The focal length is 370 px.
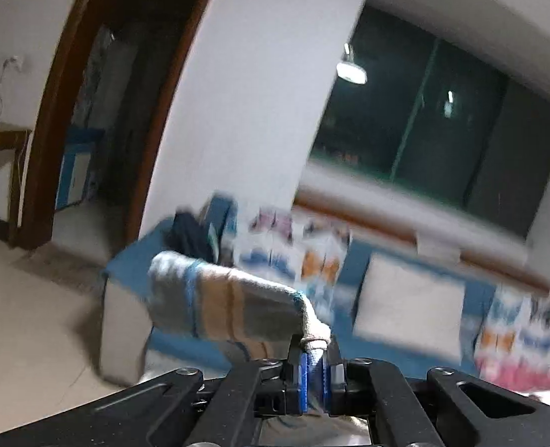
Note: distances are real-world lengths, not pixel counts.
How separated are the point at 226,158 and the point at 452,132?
1.700m

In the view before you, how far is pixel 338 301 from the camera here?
1.839m

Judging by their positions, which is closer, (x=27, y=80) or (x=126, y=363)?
(x=126, y=363)

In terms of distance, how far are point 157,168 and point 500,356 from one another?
213.4 cm

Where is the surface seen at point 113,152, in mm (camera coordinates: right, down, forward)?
(-1630, -735, 3492)

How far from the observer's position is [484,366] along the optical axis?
5.030ft

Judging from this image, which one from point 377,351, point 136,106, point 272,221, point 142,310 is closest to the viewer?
point 142,310

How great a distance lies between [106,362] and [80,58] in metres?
1.826

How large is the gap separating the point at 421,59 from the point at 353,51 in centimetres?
50.3

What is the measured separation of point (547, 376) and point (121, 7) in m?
3.834

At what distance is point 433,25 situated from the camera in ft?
7.628

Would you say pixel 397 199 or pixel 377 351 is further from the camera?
pixel 397 199

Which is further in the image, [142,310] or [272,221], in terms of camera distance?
[272,221]

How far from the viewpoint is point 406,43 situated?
2378 millimetres

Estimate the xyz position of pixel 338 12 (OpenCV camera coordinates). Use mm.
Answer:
(301, -1127, 1743)

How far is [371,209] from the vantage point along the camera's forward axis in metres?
2.318

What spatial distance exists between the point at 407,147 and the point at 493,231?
901 millimetres

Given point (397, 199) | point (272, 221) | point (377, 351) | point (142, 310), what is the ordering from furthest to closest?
point (397, 199), point (272, 221), point (377, 351), point (142, 310)

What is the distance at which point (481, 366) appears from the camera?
60.80 inches

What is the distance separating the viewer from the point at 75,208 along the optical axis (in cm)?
301.0

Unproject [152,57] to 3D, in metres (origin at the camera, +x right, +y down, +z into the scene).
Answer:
(-1.217, -1.637, 3.294)

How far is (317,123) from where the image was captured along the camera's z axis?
74.91 inches

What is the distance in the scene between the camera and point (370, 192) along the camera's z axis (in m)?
2.317
